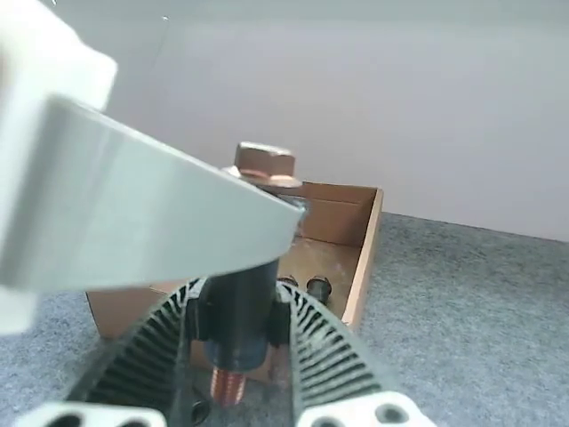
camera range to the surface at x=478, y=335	29.9 centimeters
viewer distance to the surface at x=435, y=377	26.7 centimeters
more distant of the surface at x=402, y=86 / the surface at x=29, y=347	the surface at x=402, y=86
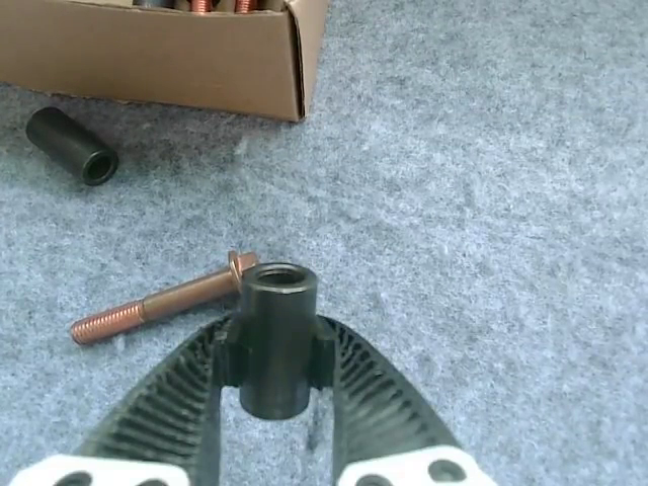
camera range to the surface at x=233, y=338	11.3 centimeters
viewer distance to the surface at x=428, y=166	19.6 centimeters
